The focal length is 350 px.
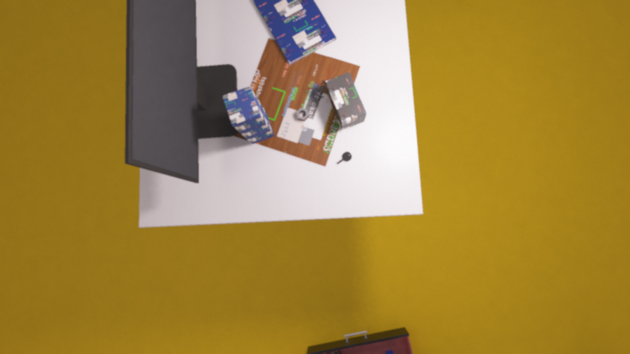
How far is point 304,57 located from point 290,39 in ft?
0.21

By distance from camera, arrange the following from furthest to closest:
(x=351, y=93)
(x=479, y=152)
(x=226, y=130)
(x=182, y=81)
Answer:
1. (x=479, y=152)
2. (x=226, y=130)
3. (x=351, y=93)
4. (x=182, y=81)

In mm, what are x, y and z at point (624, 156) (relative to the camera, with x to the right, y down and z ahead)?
(1629, -109, 1850)

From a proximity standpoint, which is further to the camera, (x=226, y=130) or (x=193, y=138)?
(x=226, y=130)

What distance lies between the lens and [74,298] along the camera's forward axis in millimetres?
1908

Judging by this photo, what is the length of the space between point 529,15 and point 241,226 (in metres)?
1.99

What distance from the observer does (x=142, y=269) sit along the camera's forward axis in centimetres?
190.8

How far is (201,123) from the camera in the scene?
3.352 ft

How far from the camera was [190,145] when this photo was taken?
86.1 cm

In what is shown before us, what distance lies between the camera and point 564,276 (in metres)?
1.79

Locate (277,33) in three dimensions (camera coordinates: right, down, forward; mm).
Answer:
(-111, -425, 1041)

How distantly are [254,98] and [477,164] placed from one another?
147.4cm

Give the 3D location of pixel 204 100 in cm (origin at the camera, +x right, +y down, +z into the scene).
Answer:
(-31.8, -22.0, 101.6)

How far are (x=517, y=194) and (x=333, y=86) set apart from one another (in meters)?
1.41

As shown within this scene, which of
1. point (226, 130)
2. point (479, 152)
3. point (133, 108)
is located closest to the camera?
point (133, 108)

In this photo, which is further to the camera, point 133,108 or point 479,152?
point 479,152

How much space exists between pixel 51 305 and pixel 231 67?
179.0 centimetres

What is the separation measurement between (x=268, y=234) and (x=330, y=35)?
3.826ft

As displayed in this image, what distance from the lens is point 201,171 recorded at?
3.331 ft

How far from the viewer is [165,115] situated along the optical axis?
740 millimetres

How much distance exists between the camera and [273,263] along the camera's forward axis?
6.154ft

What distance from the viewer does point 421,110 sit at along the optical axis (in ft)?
6.36
